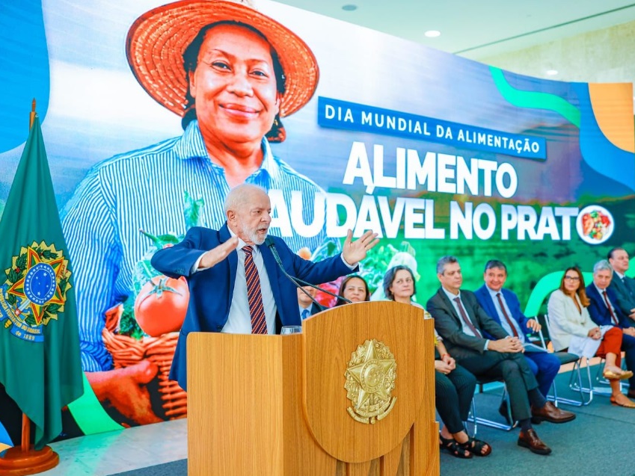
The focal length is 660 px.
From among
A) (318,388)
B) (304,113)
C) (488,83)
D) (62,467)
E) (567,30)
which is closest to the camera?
(318,388)

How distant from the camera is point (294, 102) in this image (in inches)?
208

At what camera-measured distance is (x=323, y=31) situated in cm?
548

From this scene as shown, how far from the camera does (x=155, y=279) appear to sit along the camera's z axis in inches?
181

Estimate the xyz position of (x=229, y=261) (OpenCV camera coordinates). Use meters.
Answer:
(-0.37, 0.10, 2.81)

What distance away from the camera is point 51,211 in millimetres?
3710

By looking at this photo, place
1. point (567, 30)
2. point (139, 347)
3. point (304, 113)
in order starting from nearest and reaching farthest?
point (139, 347), point (304, 113), point (567, 30)

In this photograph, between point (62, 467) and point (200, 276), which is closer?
point (200, 276)

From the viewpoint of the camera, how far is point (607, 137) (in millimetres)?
7583

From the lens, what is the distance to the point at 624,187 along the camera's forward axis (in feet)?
25.2

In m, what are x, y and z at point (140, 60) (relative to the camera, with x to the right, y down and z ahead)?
(-1.22, -1.23, 4.54)

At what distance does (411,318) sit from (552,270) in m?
5.59

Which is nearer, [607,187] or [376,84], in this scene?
[376,84]

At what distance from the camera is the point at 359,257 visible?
281 cm

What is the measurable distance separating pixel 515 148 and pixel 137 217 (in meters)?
4.18

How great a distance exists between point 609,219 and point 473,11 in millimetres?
3765

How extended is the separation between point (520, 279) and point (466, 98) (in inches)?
77.6

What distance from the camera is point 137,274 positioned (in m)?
4.52

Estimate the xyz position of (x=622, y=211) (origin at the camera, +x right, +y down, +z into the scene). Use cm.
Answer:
(359, -32, 766)

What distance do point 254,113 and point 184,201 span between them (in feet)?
2.94

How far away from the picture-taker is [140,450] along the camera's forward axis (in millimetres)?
3939

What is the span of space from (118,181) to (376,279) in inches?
93.5

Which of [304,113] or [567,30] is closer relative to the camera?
[304,113]
